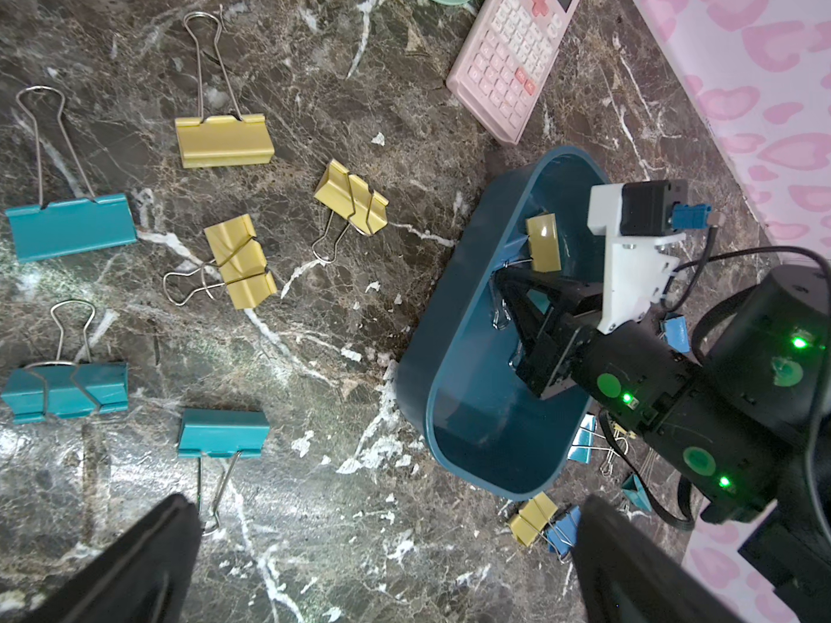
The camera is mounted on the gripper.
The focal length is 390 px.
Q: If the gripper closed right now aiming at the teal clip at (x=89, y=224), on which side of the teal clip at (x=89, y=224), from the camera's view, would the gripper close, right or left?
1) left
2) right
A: 2)
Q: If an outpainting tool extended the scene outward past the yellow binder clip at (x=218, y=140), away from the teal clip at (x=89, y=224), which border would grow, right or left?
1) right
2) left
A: 1)
